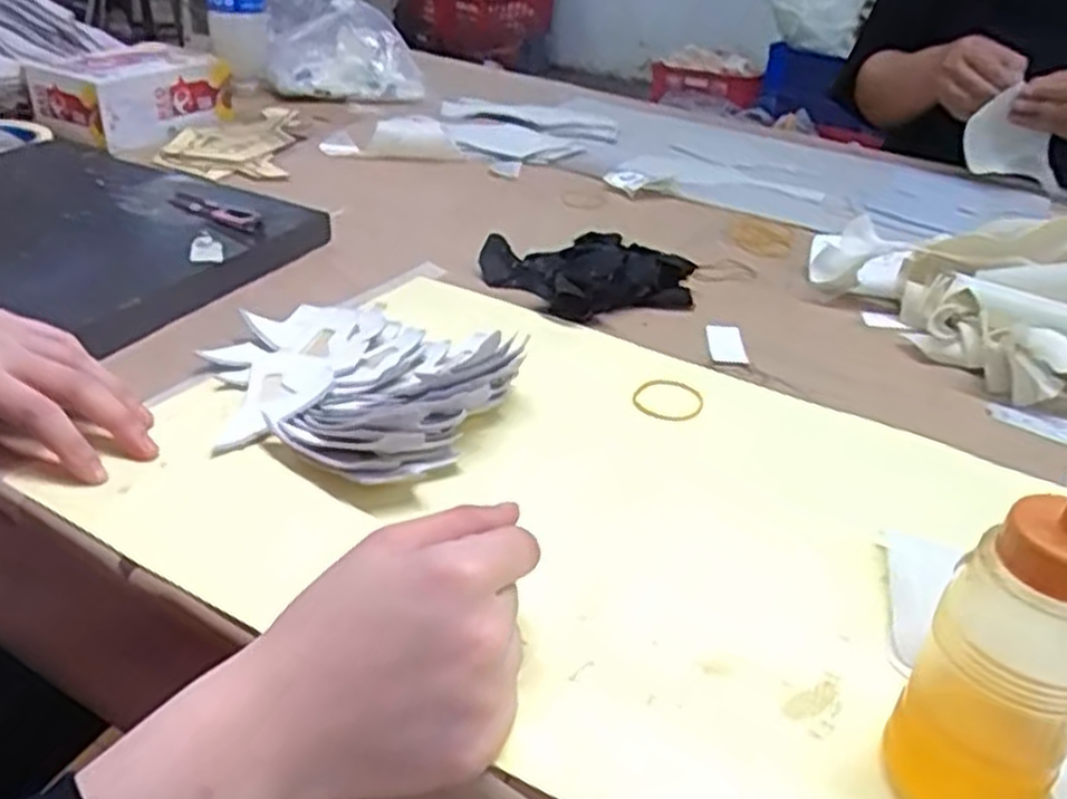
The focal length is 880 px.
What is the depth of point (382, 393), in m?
0.47
